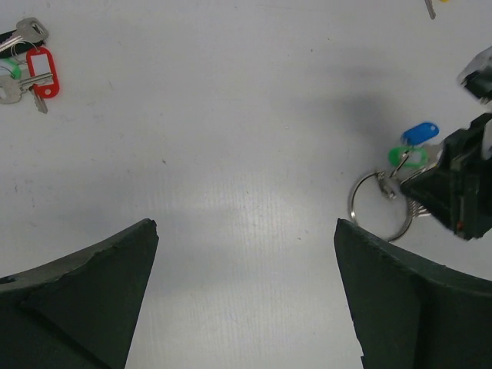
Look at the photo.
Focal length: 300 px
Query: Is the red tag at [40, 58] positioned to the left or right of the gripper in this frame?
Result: left
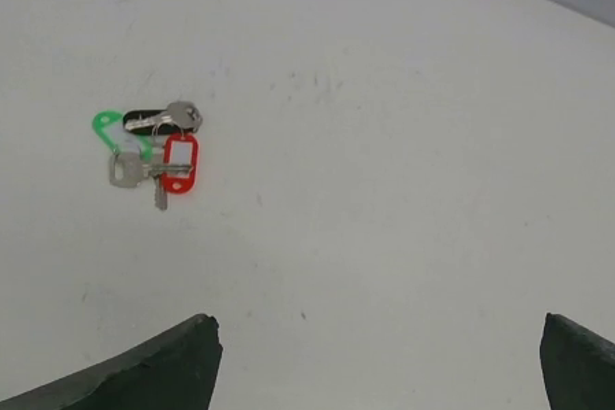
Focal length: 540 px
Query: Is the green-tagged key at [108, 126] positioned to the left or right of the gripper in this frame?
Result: left
